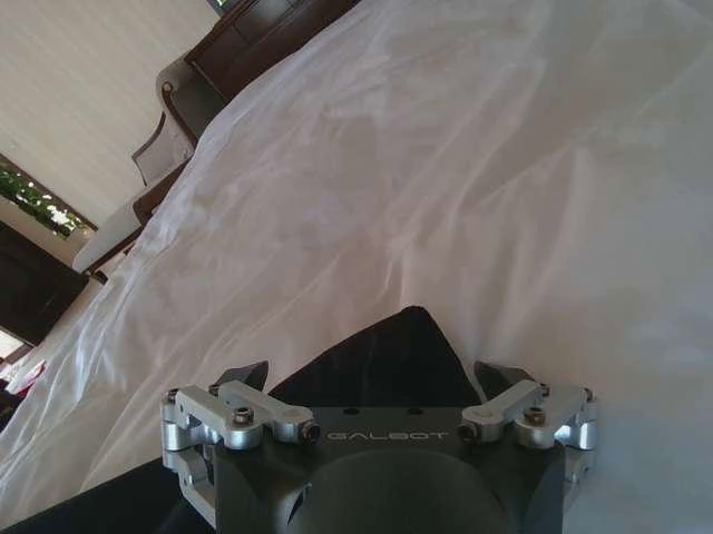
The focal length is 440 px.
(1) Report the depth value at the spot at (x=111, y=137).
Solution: Approx. 354.5 centimetres
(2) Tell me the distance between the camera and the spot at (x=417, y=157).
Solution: Approx. 38.5 centimetres
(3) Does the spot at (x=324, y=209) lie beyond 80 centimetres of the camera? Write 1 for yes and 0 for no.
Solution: 0
